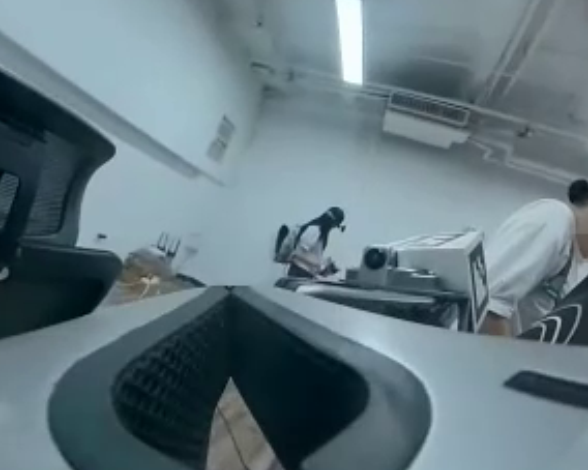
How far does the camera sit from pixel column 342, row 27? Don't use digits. Two hundred eight centimetres
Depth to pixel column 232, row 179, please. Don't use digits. Four hundred nineteen centimetres
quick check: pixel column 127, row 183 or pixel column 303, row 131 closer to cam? Pixel column 127, row 183
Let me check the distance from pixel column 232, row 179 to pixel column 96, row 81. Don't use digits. Two hundred fifty-seven centimetres
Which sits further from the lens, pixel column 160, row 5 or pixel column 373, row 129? Pixel column 373, row 129
